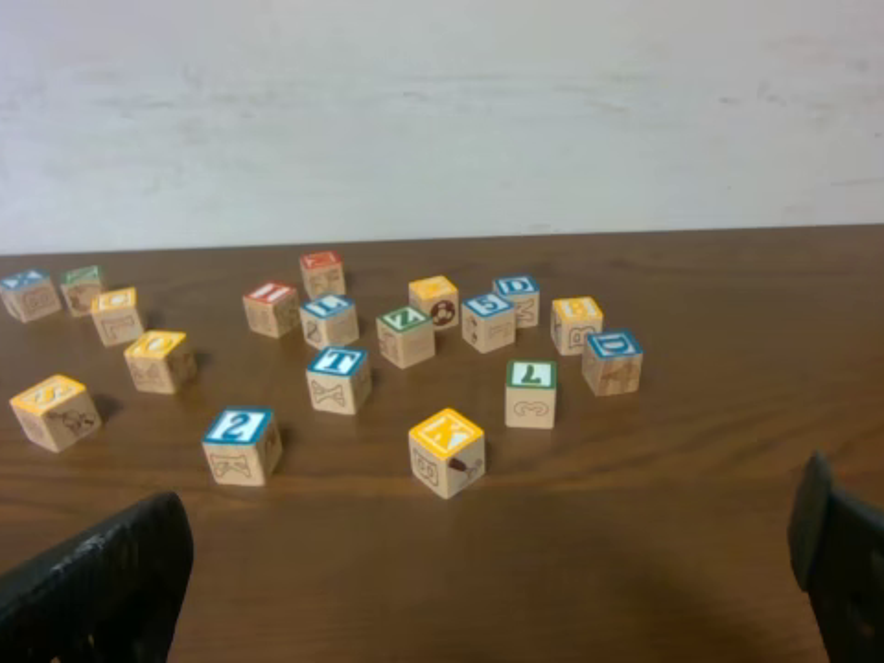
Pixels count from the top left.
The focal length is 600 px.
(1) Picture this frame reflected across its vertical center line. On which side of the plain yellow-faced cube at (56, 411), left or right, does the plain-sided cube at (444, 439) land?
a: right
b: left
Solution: b
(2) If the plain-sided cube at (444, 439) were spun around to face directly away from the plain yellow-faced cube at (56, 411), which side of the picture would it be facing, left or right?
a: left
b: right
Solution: b
